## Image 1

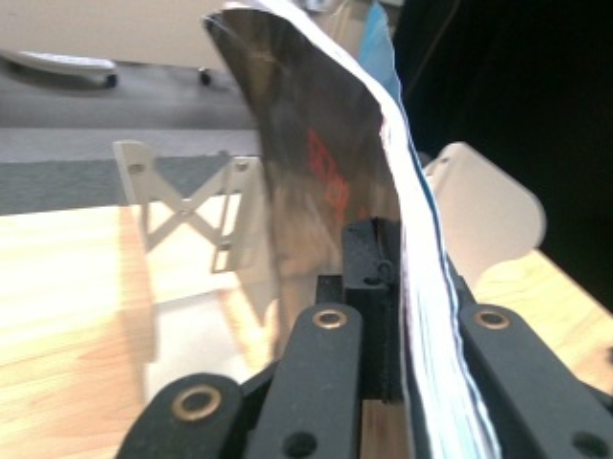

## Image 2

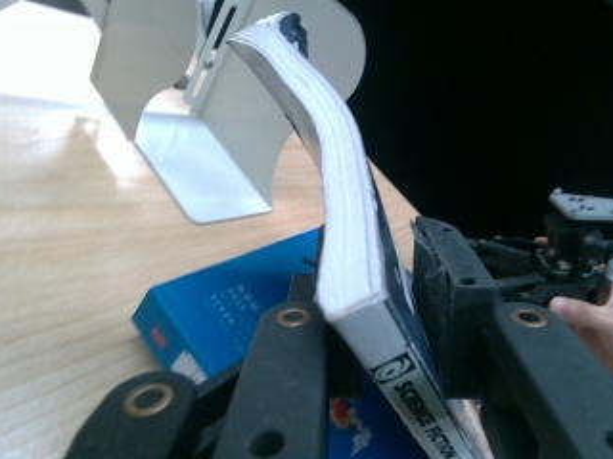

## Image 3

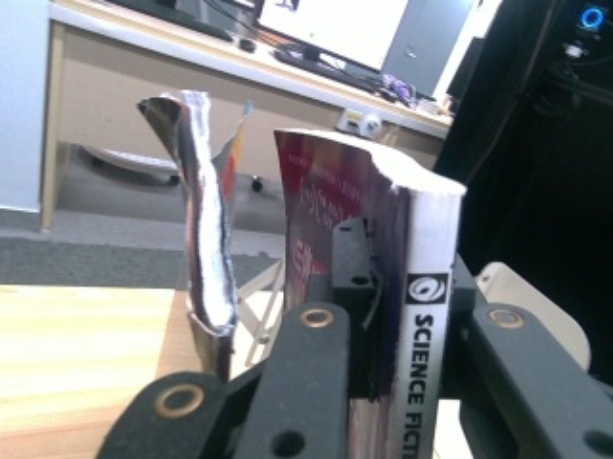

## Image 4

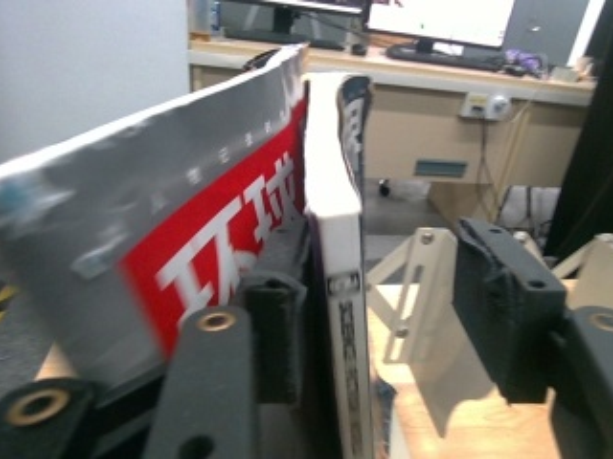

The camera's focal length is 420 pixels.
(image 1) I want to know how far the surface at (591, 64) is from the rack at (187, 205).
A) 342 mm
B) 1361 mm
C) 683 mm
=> B)
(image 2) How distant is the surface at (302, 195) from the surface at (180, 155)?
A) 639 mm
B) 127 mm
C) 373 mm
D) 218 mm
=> B)
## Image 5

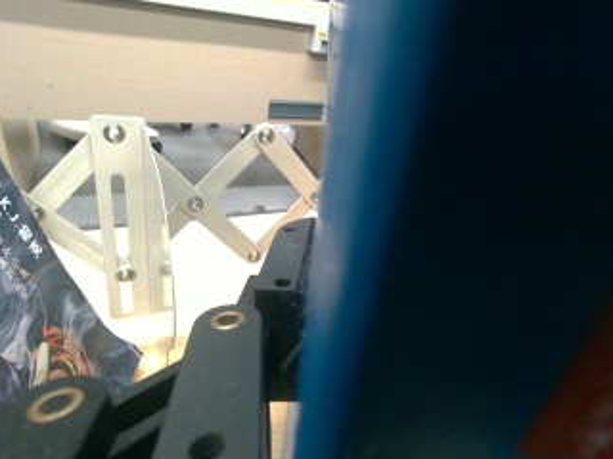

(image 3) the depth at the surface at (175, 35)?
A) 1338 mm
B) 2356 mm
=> A)
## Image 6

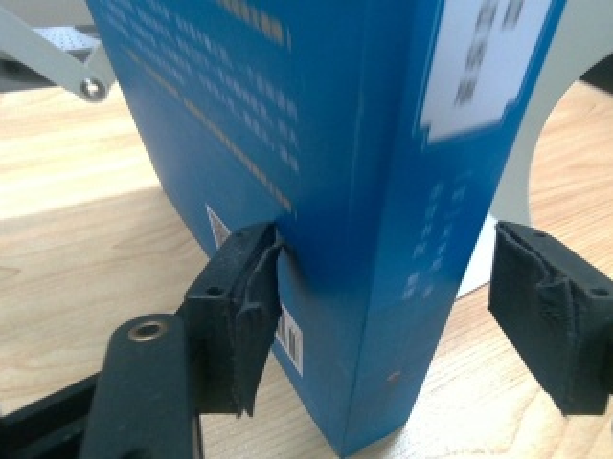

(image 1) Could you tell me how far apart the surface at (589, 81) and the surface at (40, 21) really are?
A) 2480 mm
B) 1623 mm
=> B)
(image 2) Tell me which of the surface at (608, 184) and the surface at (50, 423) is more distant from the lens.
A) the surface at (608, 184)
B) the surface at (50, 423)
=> A)
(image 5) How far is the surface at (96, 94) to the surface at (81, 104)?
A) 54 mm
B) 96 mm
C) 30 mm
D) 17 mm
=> A)
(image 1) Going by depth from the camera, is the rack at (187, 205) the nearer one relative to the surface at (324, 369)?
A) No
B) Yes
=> A)
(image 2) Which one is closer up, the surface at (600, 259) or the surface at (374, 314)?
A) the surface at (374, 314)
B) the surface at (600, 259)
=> A)
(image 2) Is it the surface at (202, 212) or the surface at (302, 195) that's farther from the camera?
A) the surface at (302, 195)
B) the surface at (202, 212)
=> A)
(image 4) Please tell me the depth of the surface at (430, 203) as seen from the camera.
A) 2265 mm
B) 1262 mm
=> A)
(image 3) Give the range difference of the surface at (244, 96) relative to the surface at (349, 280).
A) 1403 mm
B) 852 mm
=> A)
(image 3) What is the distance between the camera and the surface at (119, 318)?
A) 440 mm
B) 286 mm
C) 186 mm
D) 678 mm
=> A)
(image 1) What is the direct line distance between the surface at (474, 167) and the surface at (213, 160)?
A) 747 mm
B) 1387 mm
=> B)
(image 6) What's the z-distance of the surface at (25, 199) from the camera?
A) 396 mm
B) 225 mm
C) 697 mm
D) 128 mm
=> B)
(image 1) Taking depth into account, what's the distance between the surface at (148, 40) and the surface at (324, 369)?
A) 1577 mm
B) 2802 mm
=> A)
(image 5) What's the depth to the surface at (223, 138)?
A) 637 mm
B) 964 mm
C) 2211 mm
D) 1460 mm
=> C)
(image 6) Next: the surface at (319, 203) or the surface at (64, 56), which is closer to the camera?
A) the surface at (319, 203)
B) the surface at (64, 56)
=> A)
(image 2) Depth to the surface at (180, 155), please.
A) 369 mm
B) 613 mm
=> A)
